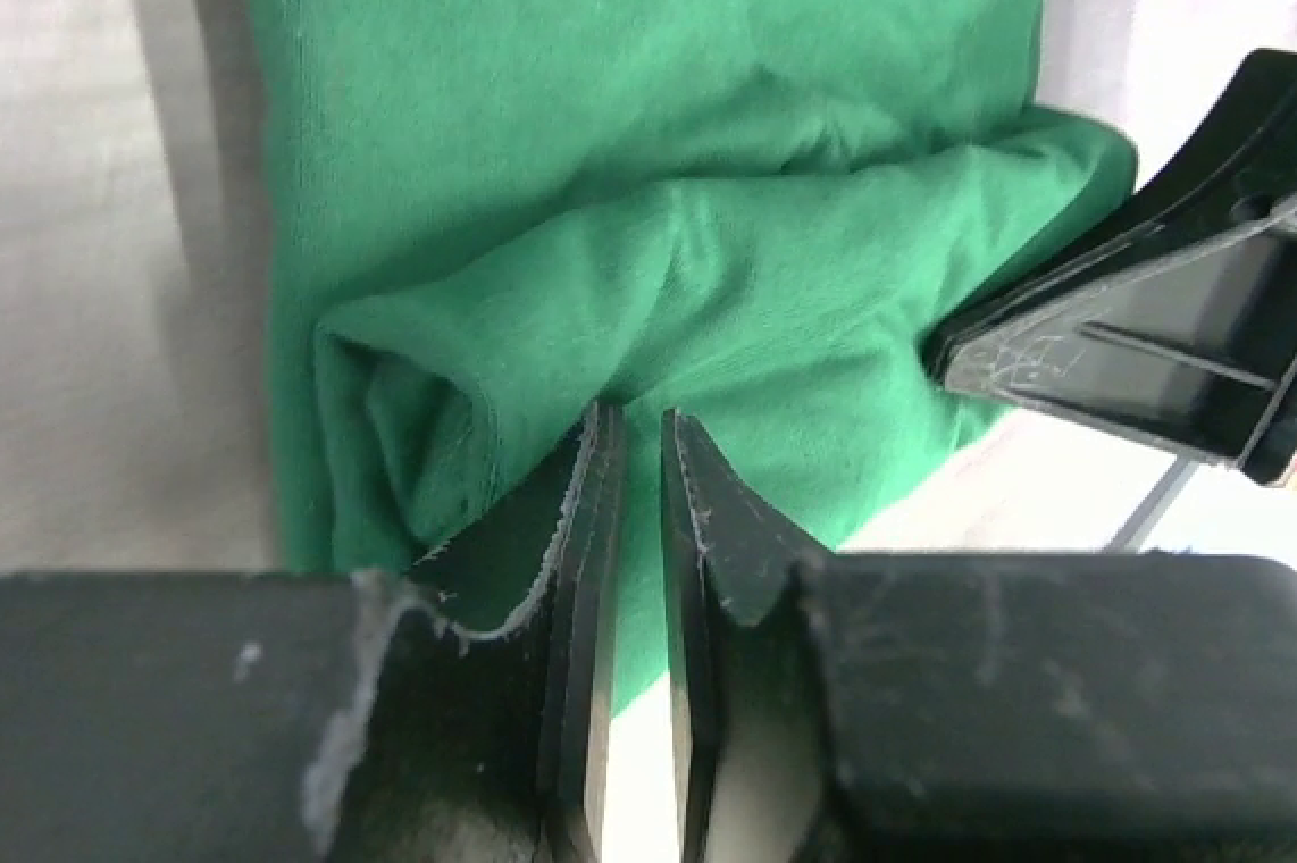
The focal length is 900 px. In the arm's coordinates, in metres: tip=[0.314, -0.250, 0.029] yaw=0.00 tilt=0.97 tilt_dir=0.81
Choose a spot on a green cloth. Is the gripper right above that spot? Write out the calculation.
Green cloth: at (650, 62)
Where the gripper would land: (617, 425)
Error right in the image ~ 0.019 m
Error up in the image ~ 0.061 m
Image right, in the arm's axes = (cos(yaw), sin(yaw)) = (cos(0.00), sin(0.00)) = (1.000, 0.000)
Image up, in the arm's axes = (-sin(yaw), cos(yaw)) = (0.000, 1.000)
Move = error right * image right + error up * image up = 0.019 * (1.000, 0.000) + 0.061 * (0.000, 1.000) = (0.019, 0.061) m
Target = tip + move = (0.314, -0.250) + (0.019, 0.061) = (0.333, -0.189) m
Distance to move = sqrt(0.019**2 + 0.061**2) = 0.064 m
Lined up (within 0.02 m)? 0.064 >= 0.02, so no
